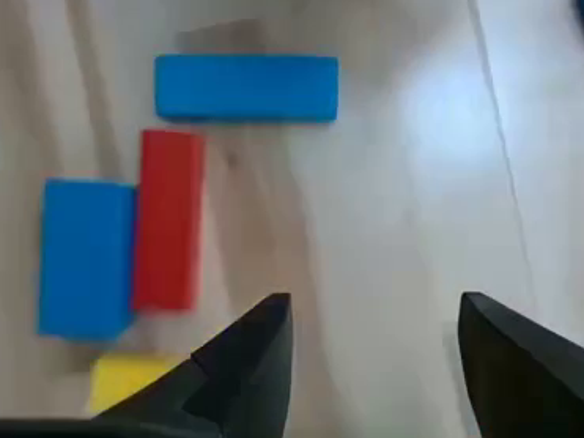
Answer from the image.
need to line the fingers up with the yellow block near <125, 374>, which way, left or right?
left
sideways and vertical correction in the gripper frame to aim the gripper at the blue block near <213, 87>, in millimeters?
left 55 millimeters, up 37 millimeters
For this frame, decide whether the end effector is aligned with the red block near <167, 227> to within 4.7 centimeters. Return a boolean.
false
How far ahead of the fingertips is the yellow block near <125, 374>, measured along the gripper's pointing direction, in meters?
approximately 0.079 meters
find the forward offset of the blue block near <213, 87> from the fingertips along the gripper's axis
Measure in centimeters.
approximately 11.6 centimeters
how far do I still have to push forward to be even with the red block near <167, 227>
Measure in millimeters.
approximately 98 millimeters
